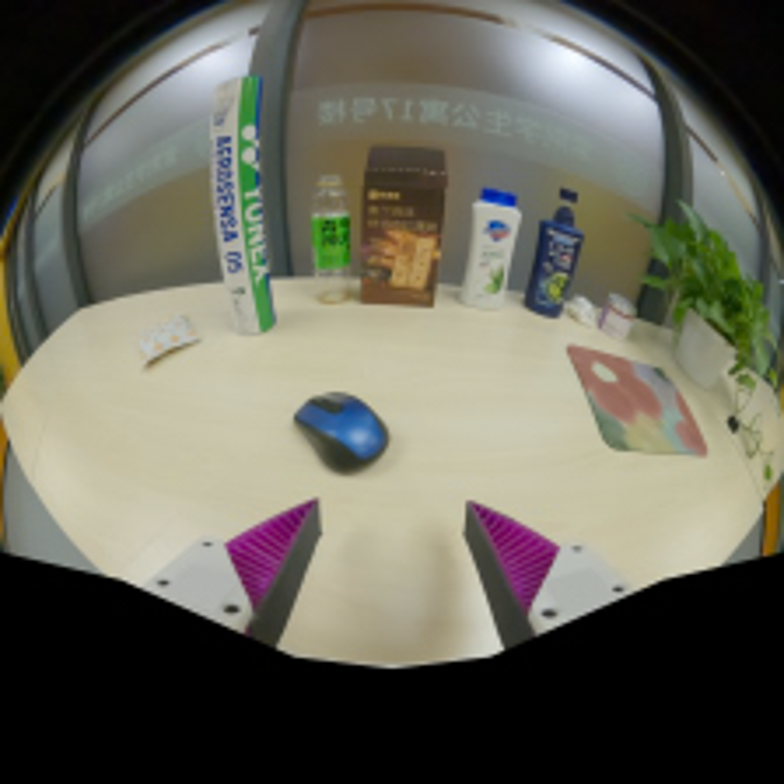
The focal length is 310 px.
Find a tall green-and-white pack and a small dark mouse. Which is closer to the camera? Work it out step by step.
Tall green-and-white pack: at (250, 250), depth ≈ 32.8 cm
Small dark mouse: at (348, 435), depth ≈ 23.8 cm
Depths: 23.8 < 32.8
Answer: small dark mouse
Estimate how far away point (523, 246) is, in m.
0.582
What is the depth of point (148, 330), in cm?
38.2
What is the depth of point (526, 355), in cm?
39.4
